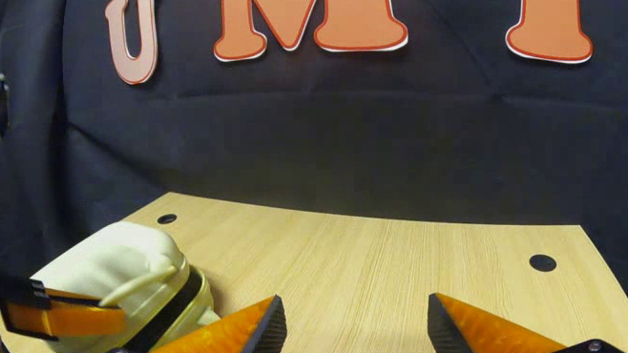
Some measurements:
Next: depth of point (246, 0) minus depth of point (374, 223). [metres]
-0.151

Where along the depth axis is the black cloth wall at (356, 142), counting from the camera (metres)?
0.548

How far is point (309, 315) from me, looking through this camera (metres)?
0.410

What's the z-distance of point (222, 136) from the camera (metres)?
0.654

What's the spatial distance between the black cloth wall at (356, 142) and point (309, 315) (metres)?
0.344

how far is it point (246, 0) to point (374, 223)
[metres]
0.563

